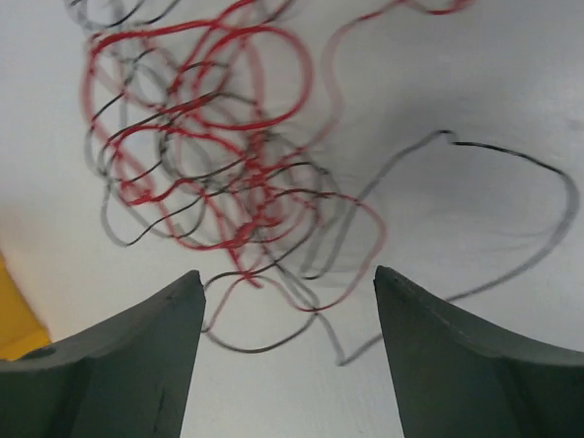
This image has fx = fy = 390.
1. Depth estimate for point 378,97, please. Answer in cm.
About 18.4 cm
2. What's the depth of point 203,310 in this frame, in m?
About 0.144 m
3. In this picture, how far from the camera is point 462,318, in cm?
About 9.1 cm
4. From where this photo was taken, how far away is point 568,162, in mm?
About 158 mm
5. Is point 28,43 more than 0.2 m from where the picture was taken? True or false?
True
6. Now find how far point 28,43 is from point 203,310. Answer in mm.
About 262 mm
